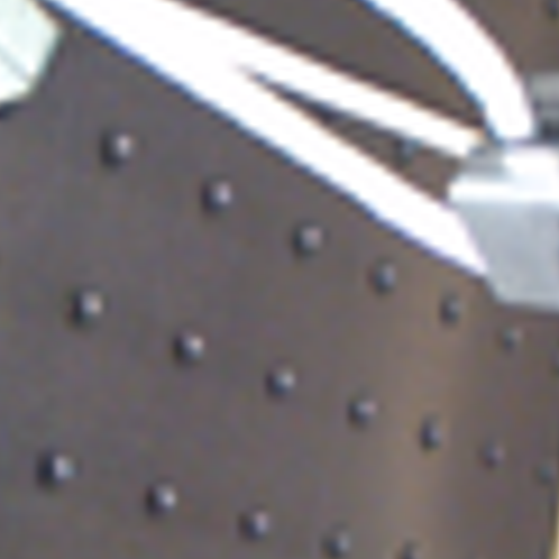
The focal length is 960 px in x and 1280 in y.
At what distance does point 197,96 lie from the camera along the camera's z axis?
200 mm

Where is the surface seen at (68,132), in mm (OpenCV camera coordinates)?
(-41, -21, 184)

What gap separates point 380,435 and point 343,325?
0.079 feet

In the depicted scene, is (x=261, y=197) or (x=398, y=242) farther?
(x=398, y=242)

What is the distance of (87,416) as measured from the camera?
0.188 m

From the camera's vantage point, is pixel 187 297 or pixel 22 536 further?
pixel 187 297

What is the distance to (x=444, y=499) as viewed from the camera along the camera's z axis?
0.247 meters

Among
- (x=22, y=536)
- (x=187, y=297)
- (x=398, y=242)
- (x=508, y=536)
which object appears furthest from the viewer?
(x=508, y=536)

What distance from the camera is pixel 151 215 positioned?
19.5 cm

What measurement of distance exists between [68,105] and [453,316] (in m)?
0.114

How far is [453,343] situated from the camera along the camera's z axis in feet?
0.810

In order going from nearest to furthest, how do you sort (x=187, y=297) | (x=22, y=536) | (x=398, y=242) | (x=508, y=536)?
(x=22, y=536), (x=187, y=297), (x=398, y=242), (x=508, y=536)

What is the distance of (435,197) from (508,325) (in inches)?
1.53

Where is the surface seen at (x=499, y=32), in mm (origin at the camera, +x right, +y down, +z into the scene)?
(60, -50, 255)

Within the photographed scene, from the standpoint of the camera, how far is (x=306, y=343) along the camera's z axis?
0.219m

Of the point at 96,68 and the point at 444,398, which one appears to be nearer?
the point at 96,68

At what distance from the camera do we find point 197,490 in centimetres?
20.3

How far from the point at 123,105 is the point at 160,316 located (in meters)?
0.033

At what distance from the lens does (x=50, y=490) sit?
0.605 feet

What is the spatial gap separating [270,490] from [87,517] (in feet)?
0.146

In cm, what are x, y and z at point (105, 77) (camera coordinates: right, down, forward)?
(-3.5, -3.0, 18.8)

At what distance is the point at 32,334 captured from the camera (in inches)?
7.11

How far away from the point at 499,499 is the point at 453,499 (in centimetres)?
1.9
